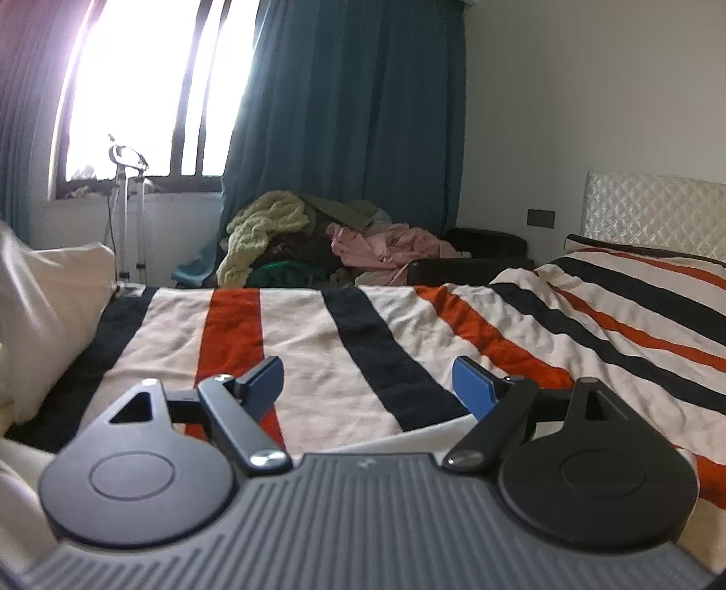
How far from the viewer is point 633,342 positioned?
53.7cm

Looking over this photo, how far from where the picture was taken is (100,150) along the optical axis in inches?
51.24

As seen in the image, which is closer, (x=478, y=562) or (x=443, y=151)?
(x=478, y=562)

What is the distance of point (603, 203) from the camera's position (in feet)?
3.633

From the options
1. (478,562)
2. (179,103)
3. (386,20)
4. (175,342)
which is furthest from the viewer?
(386,20)

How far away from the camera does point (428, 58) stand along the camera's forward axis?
178.4 centimetres

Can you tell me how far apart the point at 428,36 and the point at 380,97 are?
623mm

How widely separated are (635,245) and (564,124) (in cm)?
74.0

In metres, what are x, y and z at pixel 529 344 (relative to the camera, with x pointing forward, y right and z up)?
(0.529, 0.274, -0.107)

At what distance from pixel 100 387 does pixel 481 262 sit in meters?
1.300

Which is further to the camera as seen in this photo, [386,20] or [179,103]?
[386,20]

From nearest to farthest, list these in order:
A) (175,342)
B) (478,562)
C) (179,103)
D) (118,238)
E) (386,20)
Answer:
(478,562), (175,342), (118,238), (179,103), (386,20)

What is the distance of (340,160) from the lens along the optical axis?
1.706 meters

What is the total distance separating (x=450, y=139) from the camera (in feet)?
6.433

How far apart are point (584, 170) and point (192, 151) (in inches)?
76.81

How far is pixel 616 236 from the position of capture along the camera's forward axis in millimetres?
1050

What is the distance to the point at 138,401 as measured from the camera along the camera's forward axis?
73 mm

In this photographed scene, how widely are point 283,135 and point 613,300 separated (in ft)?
5.071

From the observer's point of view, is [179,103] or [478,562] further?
[179,103]

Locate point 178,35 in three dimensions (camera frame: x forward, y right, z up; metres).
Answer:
(1.317, -1.098, 1.410)

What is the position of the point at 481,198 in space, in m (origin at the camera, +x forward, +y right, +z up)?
(1.903, 0.666, 0.497)

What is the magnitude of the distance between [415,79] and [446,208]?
84.2 centimetres

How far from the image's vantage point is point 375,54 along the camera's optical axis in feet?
5.395
